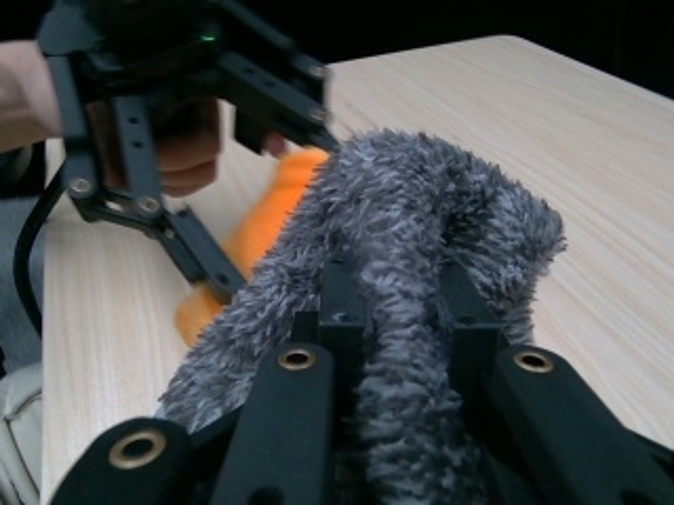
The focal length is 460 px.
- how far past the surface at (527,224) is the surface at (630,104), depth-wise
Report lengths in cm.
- Estimated 37.5 cm.
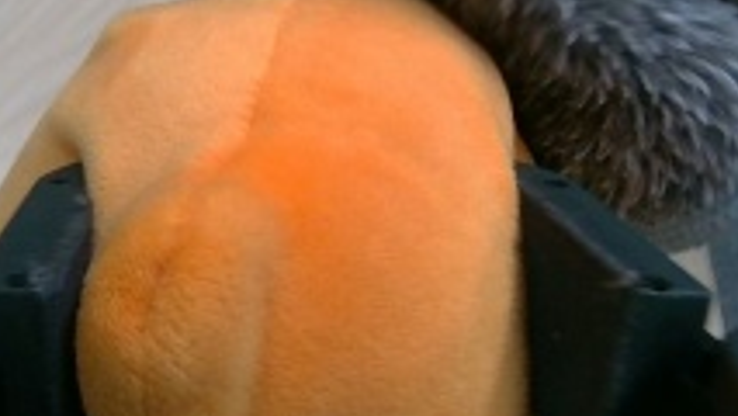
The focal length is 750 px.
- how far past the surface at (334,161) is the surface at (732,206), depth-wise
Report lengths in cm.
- Estimated 4.7 cm.
